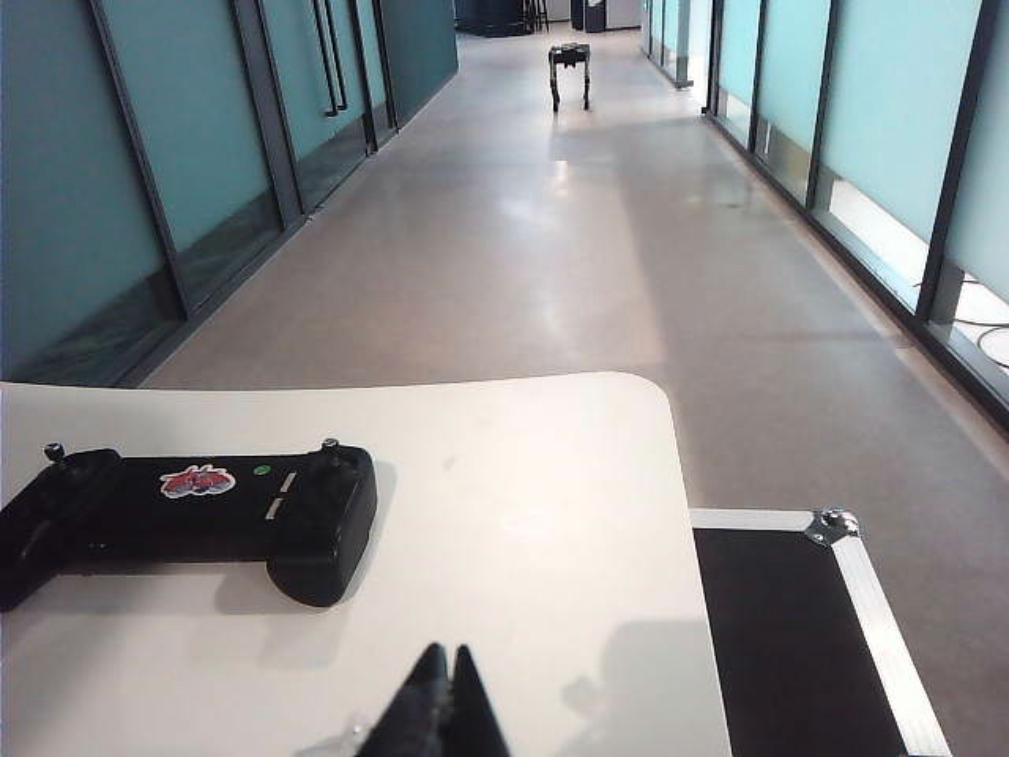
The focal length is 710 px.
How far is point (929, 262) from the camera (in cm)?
201.6
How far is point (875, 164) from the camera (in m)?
2.372
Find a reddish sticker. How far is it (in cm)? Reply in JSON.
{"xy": [201, 480], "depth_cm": 45.5}
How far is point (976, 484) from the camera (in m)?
1.520
